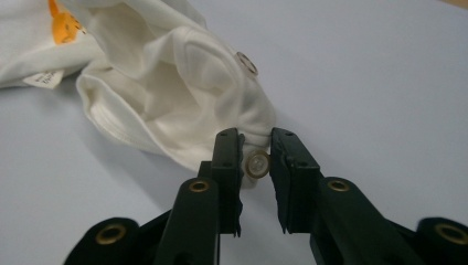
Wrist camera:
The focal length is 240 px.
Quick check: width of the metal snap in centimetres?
Around 1.0 cm across.
